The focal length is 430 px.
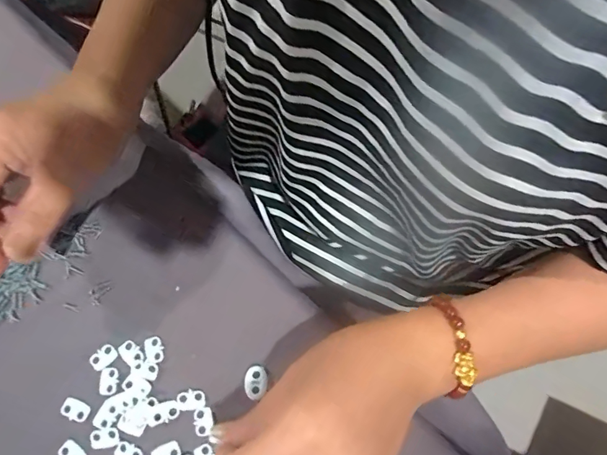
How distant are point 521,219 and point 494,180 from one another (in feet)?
0.127

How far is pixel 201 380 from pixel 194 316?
46mm

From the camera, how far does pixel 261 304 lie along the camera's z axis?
0.314m

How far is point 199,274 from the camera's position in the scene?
32.0cm

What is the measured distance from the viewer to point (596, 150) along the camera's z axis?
0.192m

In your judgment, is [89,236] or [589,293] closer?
[589,293]

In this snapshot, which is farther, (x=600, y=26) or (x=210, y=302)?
(x=210, y=302)

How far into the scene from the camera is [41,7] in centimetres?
63.4

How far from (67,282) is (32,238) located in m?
0.071

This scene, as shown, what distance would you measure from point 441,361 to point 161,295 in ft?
0.661

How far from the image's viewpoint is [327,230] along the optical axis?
0.381 metres

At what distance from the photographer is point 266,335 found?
12.07 inches

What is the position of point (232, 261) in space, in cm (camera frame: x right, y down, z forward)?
(-5.2, 2.7, 32.1)

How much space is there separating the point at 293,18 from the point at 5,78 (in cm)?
34.6

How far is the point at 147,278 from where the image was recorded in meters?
0.322

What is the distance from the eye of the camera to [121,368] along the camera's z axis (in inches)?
11.63

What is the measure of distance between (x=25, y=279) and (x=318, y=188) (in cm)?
22.9

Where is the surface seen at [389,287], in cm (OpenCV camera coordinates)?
(7.9, 5.7, 39.0)

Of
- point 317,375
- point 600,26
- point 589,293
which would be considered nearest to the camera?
point 600,26

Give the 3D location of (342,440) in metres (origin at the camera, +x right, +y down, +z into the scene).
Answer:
(0.020, 0.110, 0.210)

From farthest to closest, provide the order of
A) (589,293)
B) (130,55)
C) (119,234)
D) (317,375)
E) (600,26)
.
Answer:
1. (119,234)
2. (130,55)
3. (589,293)
4. (317,375)
5. (600,26)

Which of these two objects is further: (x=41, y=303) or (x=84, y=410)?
(x=41, y=303)

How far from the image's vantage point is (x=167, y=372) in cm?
29.3
